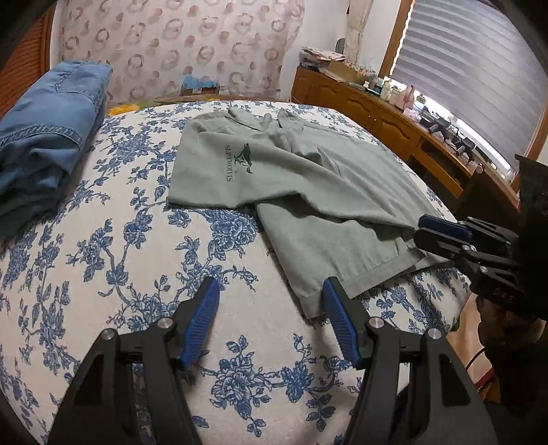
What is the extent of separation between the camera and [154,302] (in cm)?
10.8

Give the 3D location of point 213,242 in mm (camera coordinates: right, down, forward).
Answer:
(-42, 11, 146)

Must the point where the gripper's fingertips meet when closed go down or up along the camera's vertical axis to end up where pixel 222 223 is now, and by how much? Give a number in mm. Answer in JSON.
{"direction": "up", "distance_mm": 38}

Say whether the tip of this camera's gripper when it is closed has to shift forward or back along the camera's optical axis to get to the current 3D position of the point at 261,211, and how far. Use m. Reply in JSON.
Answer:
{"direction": "forward", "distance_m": 0.033}

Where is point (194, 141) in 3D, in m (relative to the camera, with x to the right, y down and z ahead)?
(-0.079, -0.087, 0.190)

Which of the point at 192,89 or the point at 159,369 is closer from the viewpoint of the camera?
the point at 159,369

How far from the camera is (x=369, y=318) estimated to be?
0.077 m

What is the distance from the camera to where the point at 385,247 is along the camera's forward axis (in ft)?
0.522

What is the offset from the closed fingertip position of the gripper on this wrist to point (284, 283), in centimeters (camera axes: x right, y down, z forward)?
(0.8, 0.2, 0.6)

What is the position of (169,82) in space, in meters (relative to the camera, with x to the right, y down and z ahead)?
(-0.932, -1.304, 1.386)

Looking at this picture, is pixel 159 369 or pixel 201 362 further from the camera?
pixel 201 362

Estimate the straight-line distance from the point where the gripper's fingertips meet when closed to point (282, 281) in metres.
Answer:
0.009

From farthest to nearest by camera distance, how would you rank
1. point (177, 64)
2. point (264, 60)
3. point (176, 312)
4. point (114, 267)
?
point (264, 60) → point (177, 64) → point (114, 267) → point (176, 312)

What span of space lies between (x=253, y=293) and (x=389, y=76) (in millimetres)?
2148

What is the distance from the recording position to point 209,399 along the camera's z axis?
0.261 feet

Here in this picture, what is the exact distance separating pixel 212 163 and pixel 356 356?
0.186 meters

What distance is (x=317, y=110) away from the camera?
0.410 metres

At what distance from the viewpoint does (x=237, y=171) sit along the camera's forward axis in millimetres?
186

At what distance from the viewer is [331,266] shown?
140 millimetres

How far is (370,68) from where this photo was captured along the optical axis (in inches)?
54.98

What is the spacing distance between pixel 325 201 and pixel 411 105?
5.208ft

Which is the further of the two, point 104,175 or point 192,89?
point 192,89

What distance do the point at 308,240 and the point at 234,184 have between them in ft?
0.267

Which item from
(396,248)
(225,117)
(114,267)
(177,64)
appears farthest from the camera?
(177,64)

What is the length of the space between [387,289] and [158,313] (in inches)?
6.64

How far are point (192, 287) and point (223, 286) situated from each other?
1.9cm

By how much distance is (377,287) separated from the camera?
0.488 feet
